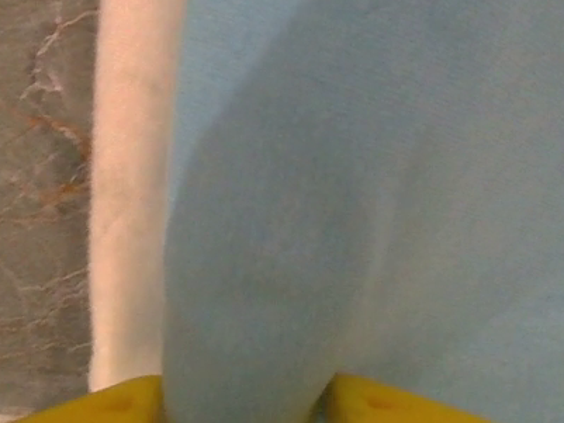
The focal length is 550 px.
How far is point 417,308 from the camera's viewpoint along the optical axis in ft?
0.434

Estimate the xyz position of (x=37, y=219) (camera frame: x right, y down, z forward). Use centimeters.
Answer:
(-6.5, 0.2, 14.2)

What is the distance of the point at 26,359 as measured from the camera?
15.2 centimetres

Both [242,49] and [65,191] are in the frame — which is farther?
[65,191]

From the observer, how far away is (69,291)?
0.490 ft

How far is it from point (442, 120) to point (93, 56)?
0.282 ft

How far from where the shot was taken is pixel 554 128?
134 millimetres

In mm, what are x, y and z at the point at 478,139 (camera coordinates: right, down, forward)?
(45, -17, 129)

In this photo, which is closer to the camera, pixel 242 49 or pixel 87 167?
pixel 242 49

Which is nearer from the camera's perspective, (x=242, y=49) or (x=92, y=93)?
(x=242, y=49)

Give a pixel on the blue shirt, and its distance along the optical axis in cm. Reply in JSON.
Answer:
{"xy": [425, 141], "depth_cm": 12.5}

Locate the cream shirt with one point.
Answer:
[138, 113]

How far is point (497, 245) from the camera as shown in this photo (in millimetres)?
136

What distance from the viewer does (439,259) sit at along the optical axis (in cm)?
13.2

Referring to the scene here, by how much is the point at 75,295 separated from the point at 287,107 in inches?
3.21

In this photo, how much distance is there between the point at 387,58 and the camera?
121 mm

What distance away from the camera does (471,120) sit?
0.418 ft

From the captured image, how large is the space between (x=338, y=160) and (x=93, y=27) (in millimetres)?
70
